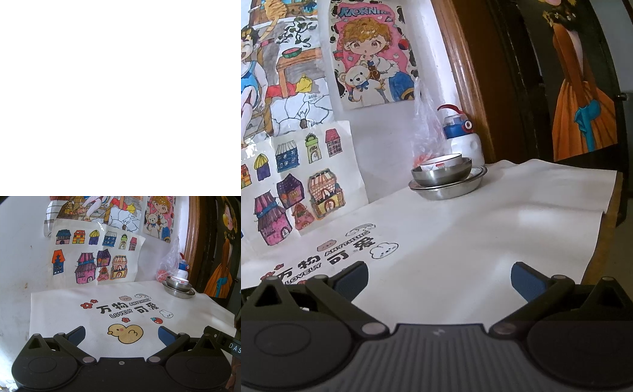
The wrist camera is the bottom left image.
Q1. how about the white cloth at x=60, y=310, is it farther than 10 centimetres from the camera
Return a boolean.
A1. true

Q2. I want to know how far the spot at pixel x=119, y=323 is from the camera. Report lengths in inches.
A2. 9.4

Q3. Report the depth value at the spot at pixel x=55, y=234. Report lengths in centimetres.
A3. 25.5

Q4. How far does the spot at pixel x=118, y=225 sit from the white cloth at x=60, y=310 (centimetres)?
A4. 36.1

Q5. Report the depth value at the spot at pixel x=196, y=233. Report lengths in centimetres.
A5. 49.2

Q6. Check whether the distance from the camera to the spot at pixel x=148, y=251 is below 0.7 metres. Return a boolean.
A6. true

